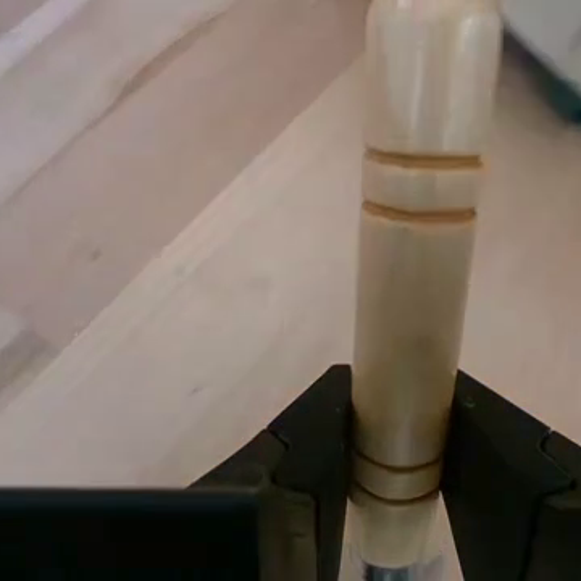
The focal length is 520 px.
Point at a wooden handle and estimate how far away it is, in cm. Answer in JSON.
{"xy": [434, 37], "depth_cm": 6.5}
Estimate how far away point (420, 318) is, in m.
0.078
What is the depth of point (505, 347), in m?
0.170
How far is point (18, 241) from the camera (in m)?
0.160
